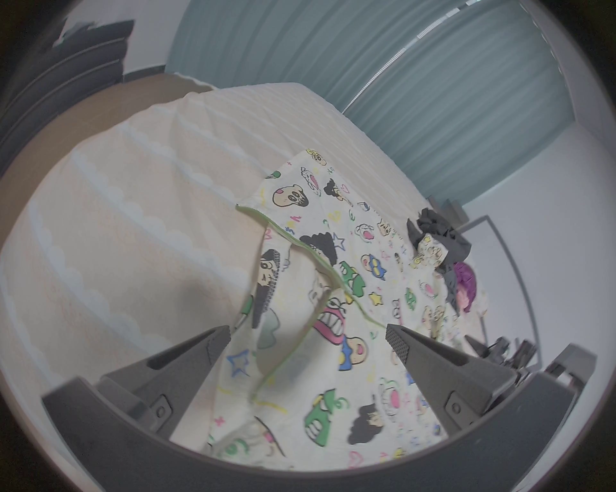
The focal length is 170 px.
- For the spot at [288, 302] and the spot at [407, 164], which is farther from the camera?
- Looks like the spot at [407, 164].
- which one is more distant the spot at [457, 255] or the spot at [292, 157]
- The spot at [457, 255] is the farther one.
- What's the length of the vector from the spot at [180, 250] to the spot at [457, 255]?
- Straight line: 27.6 in.
